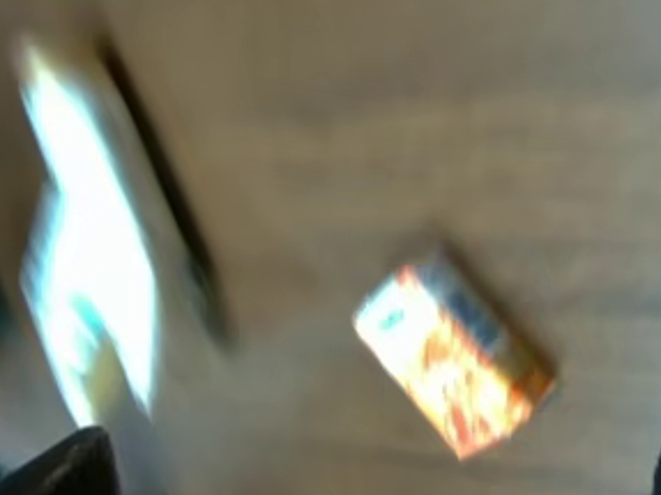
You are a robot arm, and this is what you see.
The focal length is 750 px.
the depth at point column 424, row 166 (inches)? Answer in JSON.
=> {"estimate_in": 12.3}
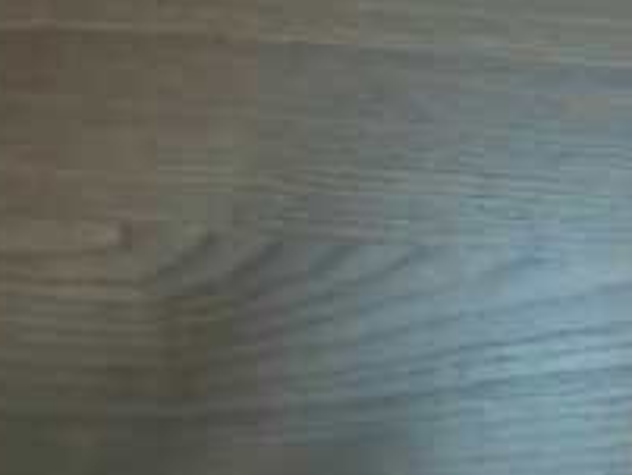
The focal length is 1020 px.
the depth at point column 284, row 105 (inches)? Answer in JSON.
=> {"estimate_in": 18.5}
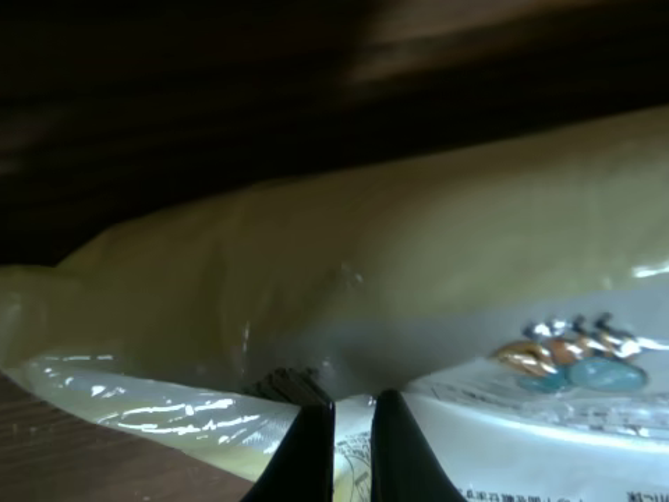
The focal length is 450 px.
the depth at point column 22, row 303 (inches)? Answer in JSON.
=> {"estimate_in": 3.4}
